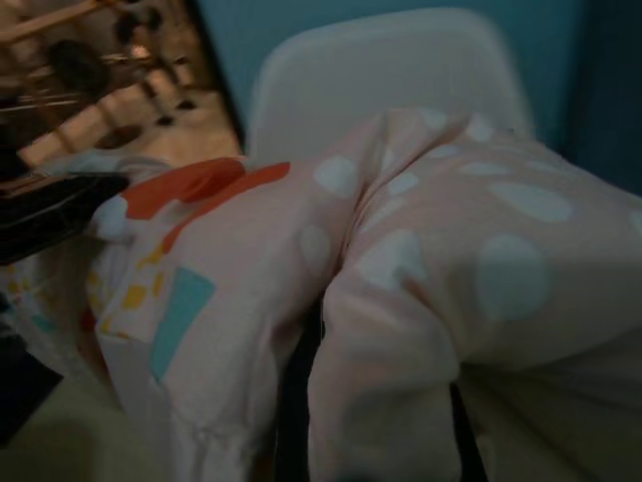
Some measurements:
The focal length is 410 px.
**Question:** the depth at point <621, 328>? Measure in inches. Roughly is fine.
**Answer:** 3 inches

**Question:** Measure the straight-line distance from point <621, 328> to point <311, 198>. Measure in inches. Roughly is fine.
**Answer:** 2 inches

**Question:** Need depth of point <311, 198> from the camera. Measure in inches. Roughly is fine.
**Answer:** 3 inches

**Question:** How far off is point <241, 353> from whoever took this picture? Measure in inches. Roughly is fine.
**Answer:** 3 inches

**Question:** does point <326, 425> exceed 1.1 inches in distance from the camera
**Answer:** yes

